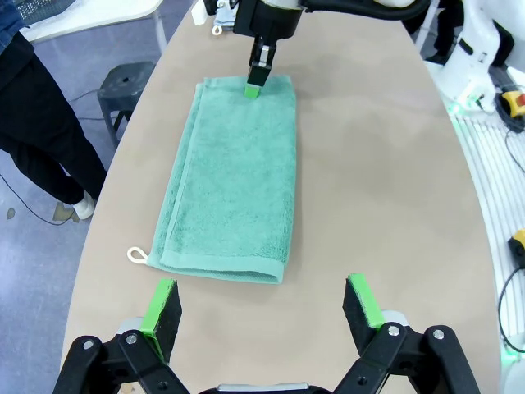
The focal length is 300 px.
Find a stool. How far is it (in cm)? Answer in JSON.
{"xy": [124, 86], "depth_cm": 121.5}
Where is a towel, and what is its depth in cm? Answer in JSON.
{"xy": [239, 181], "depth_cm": 41.1}
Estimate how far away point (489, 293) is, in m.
0.330
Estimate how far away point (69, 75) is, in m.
1.957
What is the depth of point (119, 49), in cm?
210.1
